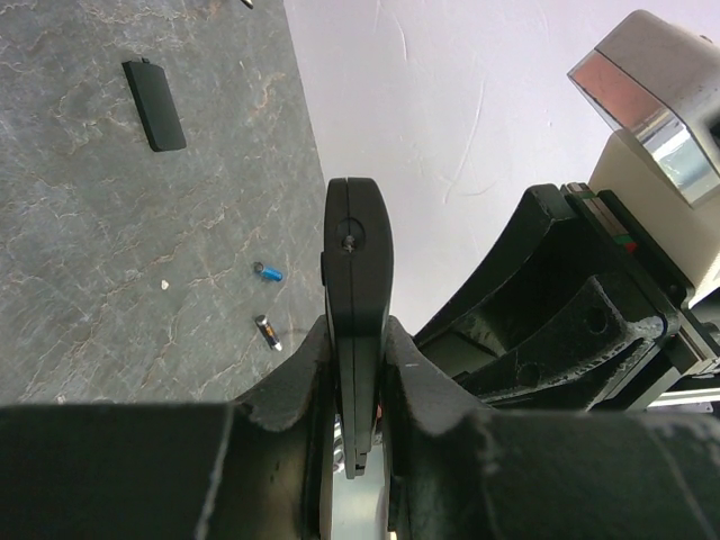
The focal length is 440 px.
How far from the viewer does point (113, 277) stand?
239 millimetres

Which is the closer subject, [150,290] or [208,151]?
[150,290]

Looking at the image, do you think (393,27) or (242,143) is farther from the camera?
(393,27)

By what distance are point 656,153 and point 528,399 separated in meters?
0.100

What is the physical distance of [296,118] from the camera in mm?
622

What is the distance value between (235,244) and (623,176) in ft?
1.014

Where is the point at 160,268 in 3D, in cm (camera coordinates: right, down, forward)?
(-13.1, -0.2, 27.9)

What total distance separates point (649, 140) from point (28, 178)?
242 millimetres

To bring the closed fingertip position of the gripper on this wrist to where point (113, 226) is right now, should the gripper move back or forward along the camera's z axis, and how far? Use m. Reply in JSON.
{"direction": "forward", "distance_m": 0.096}

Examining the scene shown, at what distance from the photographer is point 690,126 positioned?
99 millimetres

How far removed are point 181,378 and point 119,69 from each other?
0.199 meters

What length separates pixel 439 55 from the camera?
2.213ft

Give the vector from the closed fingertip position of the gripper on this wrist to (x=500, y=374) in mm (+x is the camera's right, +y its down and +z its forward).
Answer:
(51, 19, 13)

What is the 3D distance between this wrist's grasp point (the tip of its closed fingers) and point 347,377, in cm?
4.8

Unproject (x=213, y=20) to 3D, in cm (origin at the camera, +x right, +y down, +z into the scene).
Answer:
(-14.5, -23.5, 41.1)

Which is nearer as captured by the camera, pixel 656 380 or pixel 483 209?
pixel 656 380

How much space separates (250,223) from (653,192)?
0.346m

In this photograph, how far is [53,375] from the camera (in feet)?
0.641

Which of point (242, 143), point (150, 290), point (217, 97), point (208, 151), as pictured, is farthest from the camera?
point (242, 143)

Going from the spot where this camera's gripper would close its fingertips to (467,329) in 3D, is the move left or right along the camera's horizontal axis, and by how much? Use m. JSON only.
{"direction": "right", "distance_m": 0.044}

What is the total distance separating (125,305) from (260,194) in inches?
9.19

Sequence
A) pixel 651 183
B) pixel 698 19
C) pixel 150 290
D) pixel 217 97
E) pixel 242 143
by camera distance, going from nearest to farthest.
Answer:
pixel 651 183 → pixel 150 290 → pixel 217 97 → pixel 242 143 → pixel 698 19

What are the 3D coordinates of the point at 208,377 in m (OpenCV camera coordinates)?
(-0.112, 0.075, 0.312)

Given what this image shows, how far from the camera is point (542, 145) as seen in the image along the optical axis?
0.696m

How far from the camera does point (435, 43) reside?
67.0 centimetres

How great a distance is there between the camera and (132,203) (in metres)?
0.264

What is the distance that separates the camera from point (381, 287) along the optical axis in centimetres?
8.7
